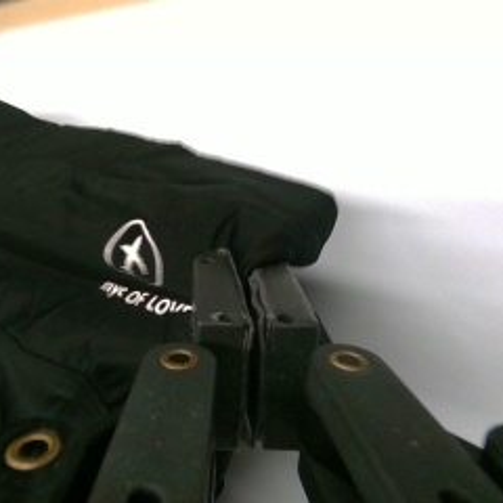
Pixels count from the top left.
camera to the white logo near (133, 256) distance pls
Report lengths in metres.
0.167 metres

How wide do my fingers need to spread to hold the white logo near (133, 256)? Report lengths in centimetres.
1.7 centimetres

